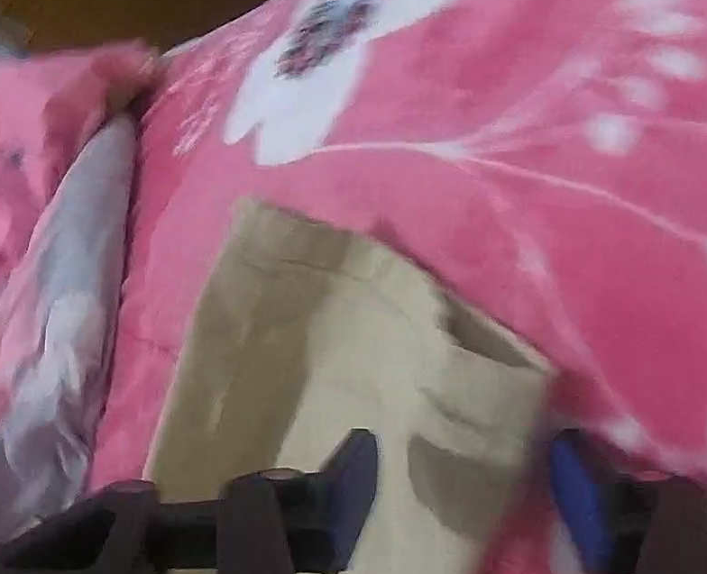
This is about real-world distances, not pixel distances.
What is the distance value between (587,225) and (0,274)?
0.70m

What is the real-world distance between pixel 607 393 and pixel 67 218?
55.6cm

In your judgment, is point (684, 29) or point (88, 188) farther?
point (88, 188)

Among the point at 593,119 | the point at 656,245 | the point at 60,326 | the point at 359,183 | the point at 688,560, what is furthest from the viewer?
the point at 60,326

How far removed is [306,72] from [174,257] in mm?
159

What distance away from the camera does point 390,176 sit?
24.2 cm

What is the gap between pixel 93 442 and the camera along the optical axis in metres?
0.47

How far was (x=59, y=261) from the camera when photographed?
1.781 feet

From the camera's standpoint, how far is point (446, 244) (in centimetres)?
19.6

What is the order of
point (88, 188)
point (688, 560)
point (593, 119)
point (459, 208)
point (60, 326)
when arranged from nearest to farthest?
point (688, 560) → point (593, 119) → point (459, 208) → point (60, 326) → point (88, 188)

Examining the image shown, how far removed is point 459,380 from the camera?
149 mm

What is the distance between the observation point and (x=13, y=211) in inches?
27.51

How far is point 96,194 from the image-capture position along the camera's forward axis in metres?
0.60

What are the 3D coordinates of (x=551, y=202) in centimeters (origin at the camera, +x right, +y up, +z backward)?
(5.0, 2.2, -16.5)

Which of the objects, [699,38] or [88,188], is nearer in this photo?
[699,38]

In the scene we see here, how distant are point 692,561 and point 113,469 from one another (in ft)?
1.33

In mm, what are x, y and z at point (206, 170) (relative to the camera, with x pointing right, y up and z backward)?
(-106, 82, -469)

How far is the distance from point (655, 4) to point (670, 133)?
0.155 ft

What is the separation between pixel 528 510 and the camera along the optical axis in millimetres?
133

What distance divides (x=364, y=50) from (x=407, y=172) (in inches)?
4.33

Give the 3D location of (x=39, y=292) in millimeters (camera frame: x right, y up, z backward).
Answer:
(-269, -3, -528)

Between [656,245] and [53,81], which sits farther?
[53,81]

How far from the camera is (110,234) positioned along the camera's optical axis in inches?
22.29
